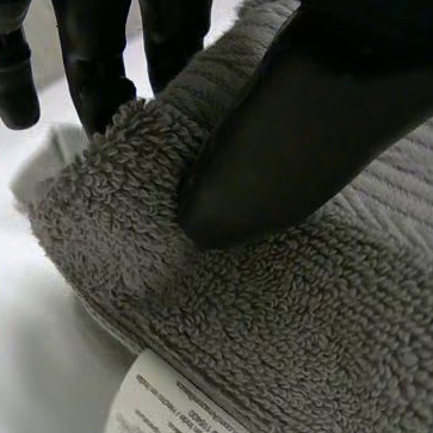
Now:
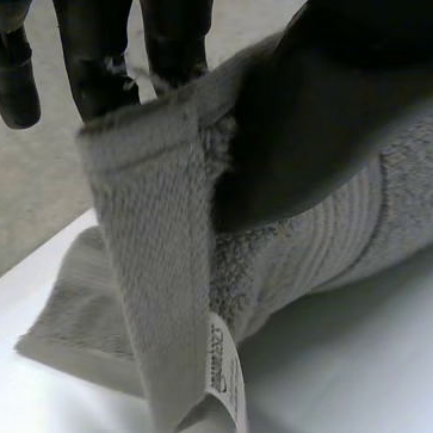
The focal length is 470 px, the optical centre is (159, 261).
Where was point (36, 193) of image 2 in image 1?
out of view
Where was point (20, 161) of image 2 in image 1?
out of view
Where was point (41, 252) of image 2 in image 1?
out of view
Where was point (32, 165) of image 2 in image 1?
out of view
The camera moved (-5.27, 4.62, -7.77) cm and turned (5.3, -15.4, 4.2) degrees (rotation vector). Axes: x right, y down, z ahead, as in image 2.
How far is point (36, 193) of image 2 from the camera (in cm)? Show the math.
Match in image 1: out of view, so can't triangulate
Depth by eye ≈ 66.5 cm
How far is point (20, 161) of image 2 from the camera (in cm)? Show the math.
Match in image 1: out of view, so can't triangulate
Depth by eye ≈ 64.9 cm
